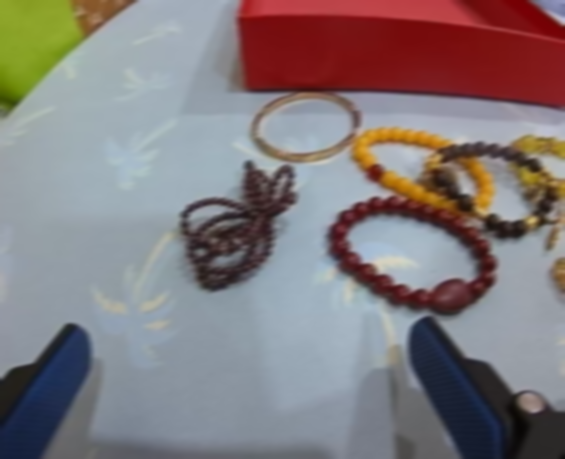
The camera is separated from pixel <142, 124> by 21 cm.
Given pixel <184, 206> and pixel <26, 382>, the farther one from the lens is pixel <184, 206>.
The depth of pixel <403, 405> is 12 cm.
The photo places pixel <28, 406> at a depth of 7 cm.
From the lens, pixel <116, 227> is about 16 cm away.
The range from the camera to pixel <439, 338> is 10 cm.
